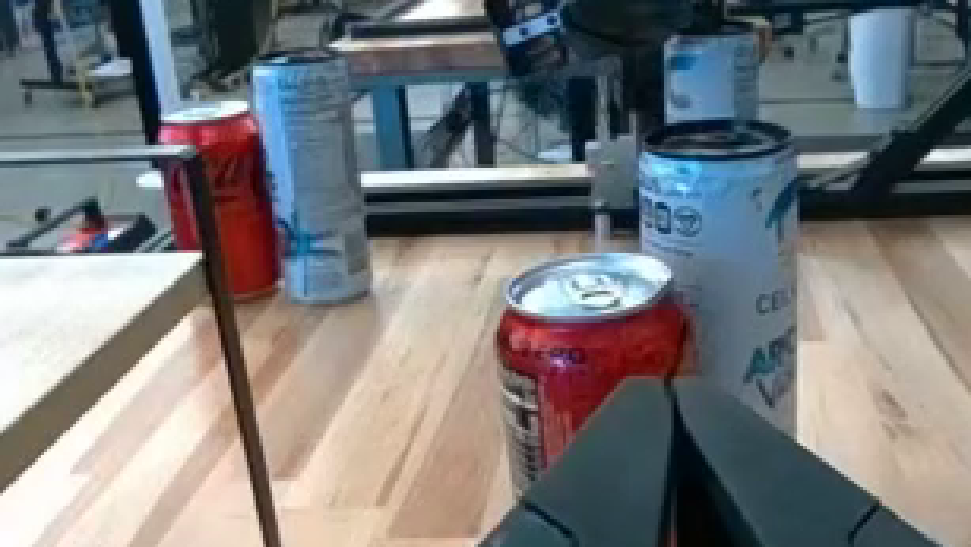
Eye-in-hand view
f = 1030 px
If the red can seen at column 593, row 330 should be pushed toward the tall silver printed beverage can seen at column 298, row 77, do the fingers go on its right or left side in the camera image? Right
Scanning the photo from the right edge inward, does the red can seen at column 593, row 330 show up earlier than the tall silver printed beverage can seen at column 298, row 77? Yes
